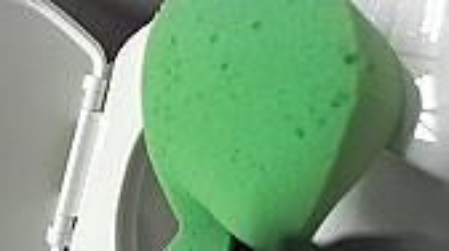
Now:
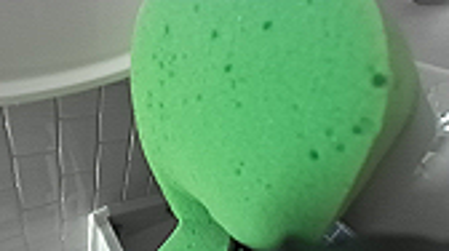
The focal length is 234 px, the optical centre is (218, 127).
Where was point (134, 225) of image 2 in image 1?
out of view
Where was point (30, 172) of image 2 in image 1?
out of view
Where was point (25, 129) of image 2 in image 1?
out of view
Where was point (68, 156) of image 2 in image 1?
out of view
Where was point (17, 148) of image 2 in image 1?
out of view
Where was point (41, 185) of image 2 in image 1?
out of view
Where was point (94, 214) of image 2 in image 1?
out of view
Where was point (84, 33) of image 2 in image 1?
out of view
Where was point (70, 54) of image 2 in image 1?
out of view
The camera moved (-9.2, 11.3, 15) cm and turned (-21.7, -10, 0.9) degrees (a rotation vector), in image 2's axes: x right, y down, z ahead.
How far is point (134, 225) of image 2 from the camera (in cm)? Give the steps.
Same point in image 1: out of view, so can't triangulate
Estimated depth ≈ 78.5 cm
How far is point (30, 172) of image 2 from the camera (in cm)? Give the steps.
Same point in image 1: out of view, so can't triangulate
Estimated depth ≈ 51.3 cm
